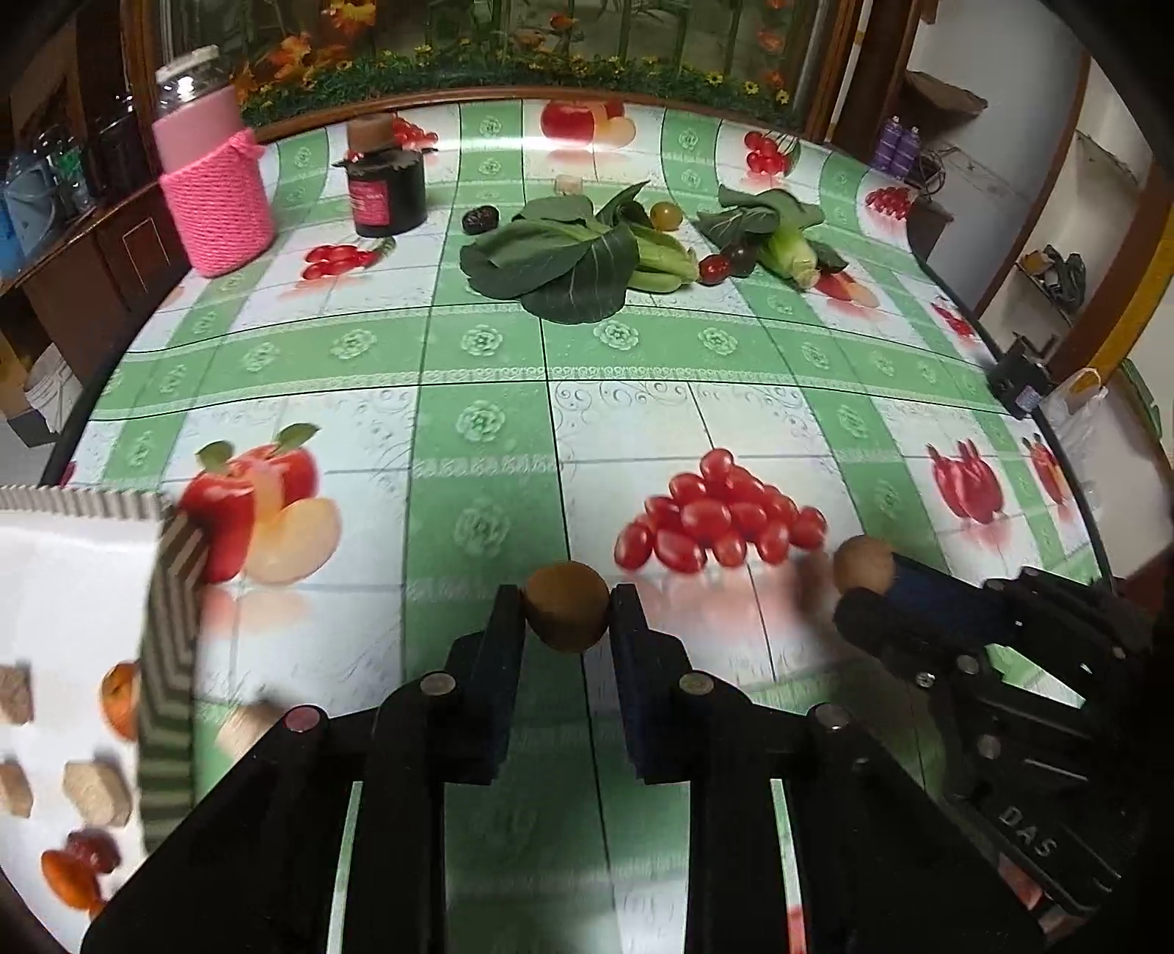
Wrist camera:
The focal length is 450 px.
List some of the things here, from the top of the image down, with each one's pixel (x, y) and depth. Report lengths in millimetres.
- red cherry tomato: [717, 464], 184 mm
- red cherry tomato: [685, 488], 176 mm
- red cherry tomato: [778, 505], 176 mm
- red cherry tomato: [664, 511], 170 mm
- red cherry tomato: [749, 519], 171 mm
- red cherry tomato: [706, 520], 169 mm
- red cherry tomato: [808, 529], 171 mm
- red cherry tomato: [773, 544], 166 mm
- red cherry tomato: [633, 547], 161 mm
- red cherry tomato: [729, 550], 163 mm
- red cherry tomato: [679, 552], 161 mm

